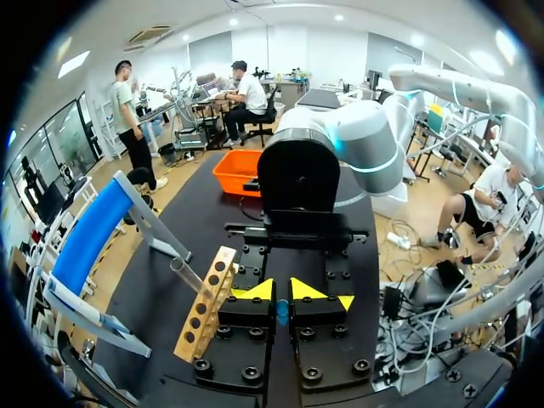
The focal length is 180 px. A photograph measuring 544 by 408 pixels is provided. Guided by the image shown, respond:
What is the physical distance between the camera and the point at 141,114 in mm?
3109

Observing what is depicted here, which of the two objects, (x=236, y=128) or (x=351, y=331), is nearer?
(x=351, y=331)

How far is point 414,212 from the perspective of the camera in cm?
155.7

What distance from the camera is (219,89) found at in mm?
2215

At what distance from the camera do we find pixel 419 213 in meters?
1.55

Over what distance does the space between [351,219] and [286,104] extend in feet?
12.12

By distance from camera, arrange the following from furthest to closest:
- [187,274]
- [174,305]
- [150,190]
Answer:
[150,190]
[174,305]
[187,274]

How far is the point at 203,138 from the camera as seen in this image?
2.33m

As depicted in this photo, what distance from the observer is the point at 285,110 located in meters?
3.45

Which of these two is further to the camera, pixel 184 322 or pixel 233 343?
pixel 184 322

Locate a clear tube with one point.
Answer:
[185,275]

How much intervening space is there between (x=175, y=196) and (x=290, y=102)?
359.5 centimetres

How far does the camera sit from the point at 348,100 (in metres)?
1.56

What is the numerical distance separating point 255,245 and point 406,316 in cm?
110.4

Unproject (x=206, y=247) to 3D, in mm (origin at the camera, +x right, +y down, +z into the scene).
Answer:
(-197, 93, 448)

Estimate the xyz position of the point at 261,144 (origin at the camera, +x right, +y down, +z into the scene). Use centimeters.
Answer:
(-28.5, -100.5, 249.5)

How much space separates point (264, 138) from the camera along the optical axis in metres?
2.58

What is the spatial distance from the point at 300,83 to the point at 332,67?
163.4cm
